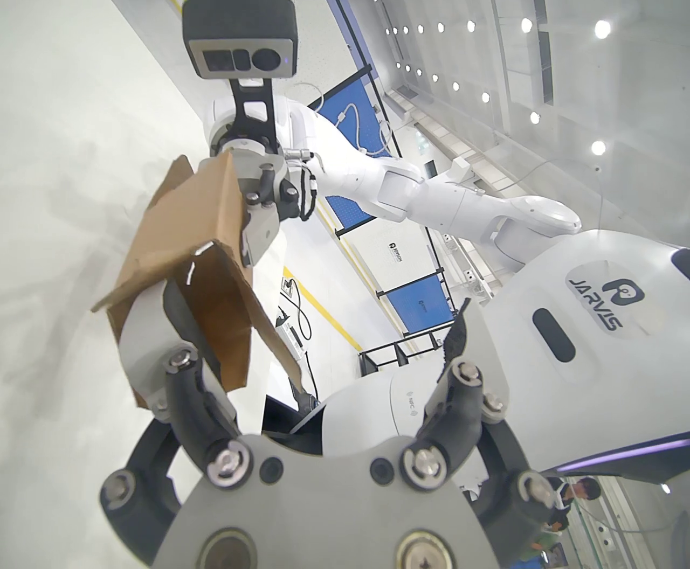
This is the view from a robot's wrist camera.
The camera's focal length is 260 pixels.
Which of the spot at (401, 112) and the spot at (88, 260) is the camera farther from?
spot at (401, 112)

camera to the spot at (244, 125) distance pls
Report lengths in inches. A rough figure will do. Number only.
9

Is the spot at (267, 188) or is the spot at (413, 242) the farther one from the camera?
spot at (413, 242)

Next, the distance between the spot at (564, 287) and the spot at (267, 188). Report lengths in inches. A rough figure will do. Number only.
13

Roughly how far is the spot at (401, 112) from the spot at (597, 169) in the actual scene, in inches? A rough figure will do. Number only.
154

